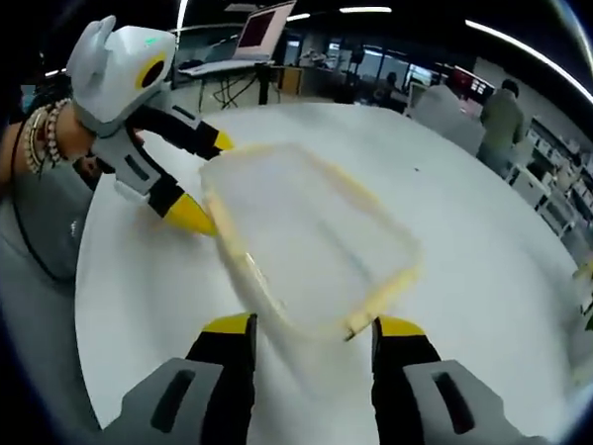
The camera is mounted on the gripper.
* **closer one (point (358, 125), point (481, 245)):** point (481, 245)
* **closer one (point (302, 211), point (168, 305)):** point (168, 305)
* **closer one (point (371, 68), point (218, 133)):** point (218, 133)
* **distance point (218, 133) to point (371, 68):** 5.05 metres
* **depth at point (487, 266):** 0.20 metres
